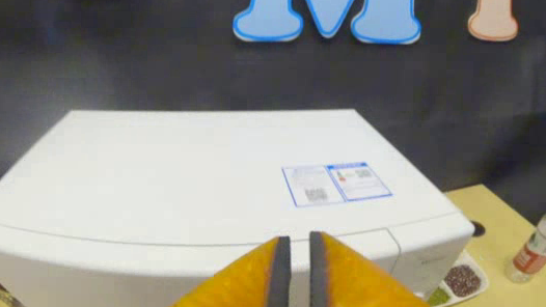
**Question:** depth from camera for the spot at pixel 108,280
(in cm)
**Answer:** 20

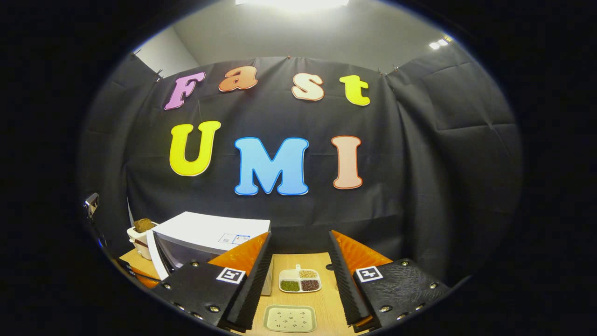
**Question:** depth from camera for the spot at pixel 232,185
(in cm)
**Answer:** 58

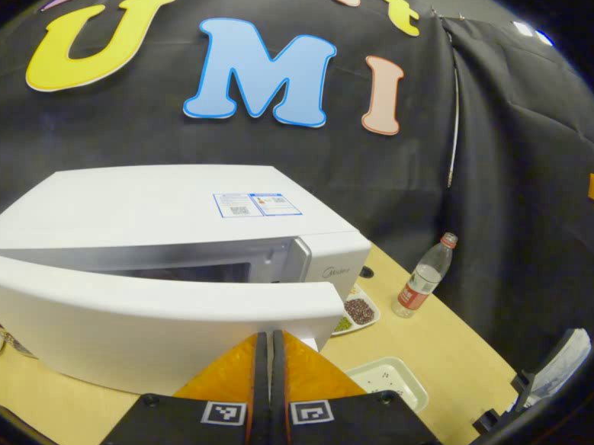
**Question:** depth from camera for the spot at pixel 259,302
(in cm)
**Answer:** 13

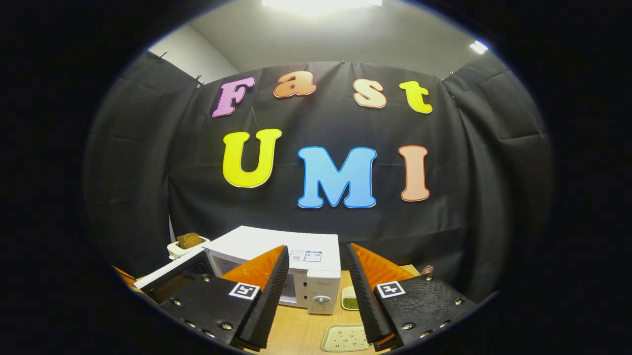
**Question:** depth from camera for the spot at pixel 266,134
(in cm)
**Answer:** 61

